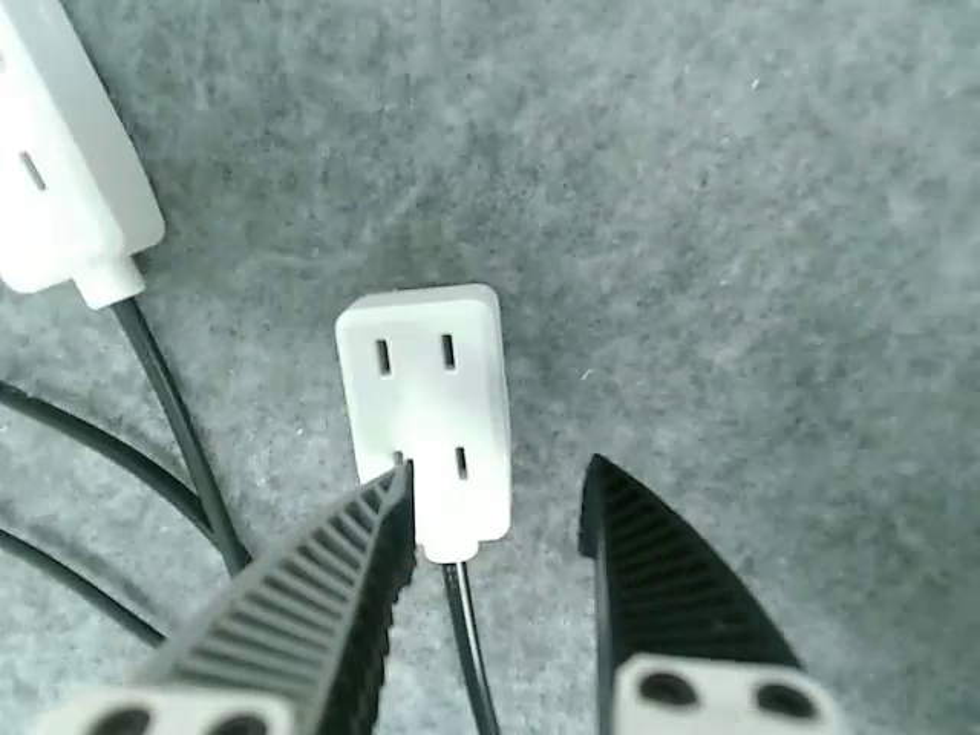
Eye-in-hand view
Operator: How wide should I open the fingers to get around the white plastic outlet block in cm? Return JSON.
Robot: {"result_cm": 3.4}
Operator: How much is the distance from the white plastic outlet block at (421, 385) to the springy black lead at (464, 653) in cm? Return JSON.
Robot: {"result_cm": 7.9}
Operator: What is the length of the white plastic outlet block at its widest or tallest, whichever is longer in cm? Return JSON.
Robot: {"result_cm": 6.2}
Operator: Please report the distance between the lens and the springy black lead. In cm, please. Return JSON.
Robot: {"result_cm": 17.9}
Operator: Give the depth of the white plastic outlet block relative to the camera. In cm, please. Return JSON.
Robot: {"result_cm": 14.3}
